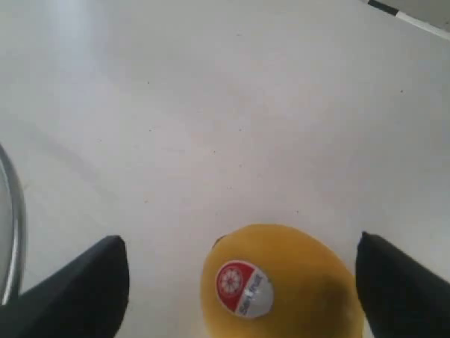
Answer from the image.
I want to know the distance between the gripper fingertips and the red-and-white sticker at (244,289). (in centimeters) It measures 1.1 cm.
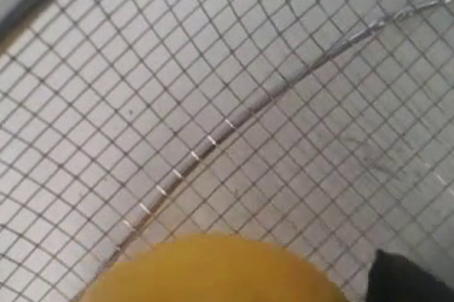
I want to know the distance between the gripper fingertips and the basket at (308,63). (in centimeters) It measures 8.4 cm.
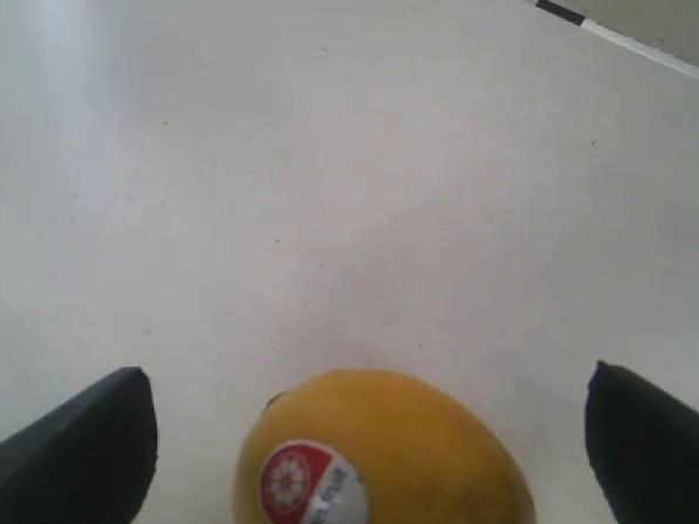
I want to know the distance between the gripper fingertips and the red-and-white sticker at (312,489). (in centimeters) It measures 2.4 cm.
